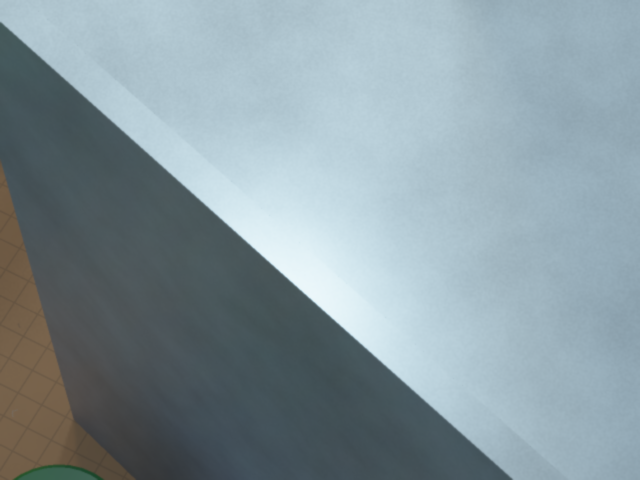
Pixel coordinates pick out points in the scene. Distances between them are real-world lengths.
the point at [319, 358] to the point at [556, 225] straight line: 3.2 in.
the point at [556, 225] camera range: 24.2 in.
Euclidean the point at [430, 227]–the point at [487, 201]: 0.7 in.
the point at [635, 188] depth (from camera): 24.4 in.
